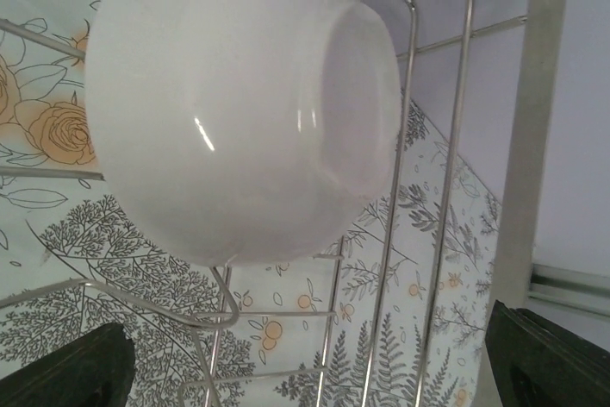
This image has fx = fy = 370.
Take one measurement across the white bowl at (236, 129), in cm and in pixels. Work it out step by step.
Actual size ≈ 8.8 cm
Edge pixels: (91, 133), (397, 133)
Size in the image = 397 - 91 = 306 px
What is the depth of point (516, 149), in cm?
13.8
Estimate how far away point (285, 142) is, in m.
0.091
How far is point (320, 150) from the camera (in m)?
0.094
